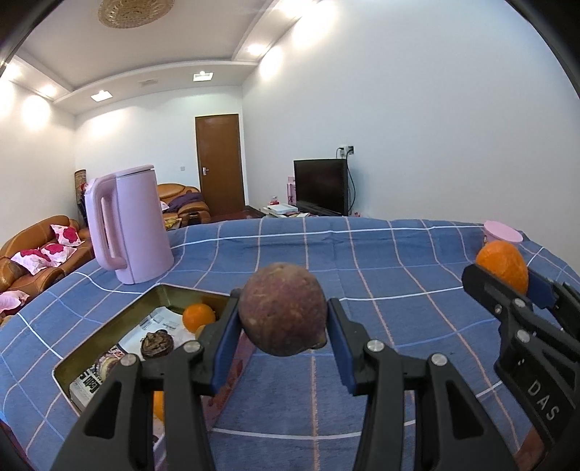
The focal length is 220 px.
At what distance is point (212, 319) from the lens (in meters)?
0.24

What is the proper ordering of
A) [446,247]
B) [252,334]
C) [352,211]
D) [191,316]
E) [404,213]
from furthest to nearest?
[352,211]
[404,213]
[446,247]
[191,316]
[252,334]

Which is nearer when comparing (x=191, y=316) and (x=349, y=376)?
(x=349, y=376)

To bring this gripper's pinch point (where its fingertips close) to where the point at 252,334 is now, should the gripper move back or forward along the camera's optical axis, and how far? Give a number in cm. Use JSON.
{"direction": "back", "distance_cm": 3.5}

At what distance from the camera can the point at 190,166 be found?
3.74 meters

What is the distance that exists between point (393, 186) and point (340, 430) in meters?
1.48

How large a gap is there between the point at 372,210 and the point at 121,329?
162.9 cm

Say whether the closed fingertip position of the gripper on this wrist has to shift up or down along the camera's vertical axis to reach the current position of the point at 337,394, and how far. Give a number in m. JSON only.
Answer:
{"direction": "down", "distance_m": 0.091}

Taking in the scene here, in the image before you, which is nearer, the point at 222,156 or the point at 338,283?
the point at 338,283

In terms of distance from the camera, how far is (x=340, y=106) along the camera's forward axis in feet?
5.00

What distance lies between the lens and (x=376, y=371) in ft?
0.21

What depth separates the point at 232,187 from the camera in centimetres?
425.1

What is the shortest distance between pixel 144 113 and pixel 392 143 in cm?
421.7

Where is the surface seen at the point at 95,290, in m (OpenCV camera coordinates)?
(-0.365, 0.082, 0.310)

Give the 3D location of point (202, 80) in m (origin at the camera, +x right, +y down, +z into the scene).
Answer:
(-1.526, -3.122, 3.072)

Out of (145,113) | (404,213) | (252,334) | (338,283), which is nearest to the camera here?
(252,334)

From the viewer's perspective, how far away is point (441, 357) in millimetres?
61

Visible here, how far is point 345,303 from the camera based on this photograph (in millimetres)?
278

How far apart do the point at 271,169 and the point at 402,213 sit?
223.6 centimetres

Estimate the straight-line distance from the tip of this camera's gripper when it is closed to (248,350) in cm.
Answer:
10.3

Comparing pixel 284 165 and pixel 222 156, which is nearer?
pixel 284 165

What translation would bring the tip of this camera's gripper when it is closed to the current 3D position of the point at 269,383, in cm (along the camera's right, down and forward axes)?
(-1.3, 8.8, 4.4)

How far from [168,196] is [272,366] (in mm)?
3759

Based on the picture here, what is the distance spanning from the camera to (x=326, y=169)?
1.70 metres

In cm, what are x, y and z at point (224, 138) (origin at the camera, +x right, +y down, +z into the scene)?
(-117.1, -214.3, 388.5)

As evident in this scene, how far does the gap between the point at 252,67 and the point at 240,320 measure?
4.20 m

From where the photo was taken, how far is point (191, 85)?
10.316ft
